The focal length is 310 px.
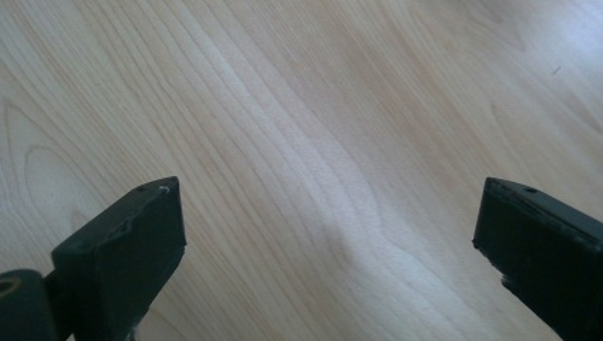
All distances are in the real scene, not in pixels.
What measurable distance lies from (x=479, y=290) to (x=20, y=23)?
0.973ft

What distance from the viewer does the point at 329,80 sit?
18.7cm

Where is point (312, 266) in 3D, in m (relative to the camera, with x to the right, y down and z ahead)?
(0.006, 0.049, 0.160)

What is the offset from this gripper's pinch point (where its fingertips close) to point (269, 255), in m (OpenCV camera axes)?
(-0.025, 0.035, 0.047)

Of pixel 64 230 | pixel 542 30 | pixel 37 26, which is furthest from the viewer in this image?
pixel 542 30

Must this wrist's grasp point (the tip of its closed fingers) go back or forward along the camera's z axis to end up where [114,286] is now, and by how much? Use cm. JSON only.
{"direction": "back", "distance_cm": 5.1}

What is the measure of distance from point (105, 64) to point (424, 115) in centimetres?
18.9

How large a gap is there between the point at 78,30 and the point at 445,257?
246 mm

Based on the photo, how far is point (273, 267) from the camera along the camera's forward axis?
158 mm

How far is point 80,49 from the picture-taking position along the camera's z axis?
6.89 inches

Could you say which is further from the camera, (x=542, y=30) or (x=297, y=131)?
(x=542, y=30)

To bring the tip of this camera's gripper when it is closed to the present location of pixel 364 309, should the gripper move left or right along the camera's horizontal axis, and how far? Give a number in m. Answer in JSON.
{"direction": "right", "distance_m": 0.024}

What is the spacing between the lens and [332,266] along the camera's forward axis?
0.529ft

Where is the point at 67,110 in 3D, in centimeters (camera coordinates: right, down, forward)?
(-12.6, -3.3, 16.6)

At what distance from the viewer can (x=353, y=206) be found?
170mm

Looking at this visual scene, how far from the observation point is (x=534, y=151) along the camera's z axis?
0.19 metres

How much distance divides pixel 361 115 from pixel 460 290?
11.1 cm

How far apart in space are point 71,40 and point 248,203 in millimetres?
139

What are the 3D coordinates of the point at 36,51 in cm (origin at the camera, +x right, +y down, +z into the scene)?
(-14.8, -6.7, 17.2)

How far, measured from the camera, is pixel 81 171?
16.0 centimetres

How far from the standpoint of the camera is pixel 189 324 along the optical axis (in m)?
0.15

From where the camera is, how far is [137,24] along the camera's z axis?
183mm

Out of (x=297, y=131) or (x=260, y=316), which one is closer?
(x=260, y=316)

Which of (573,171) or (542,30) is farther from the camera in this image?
(542,30)

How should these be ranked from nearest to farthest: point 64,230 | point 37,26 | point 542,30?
point 64,230 < point 37,26 < point 542,30

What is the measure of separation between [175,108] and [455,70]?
17.5 cm

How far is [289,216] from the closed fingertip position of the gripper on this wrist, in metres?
0.06
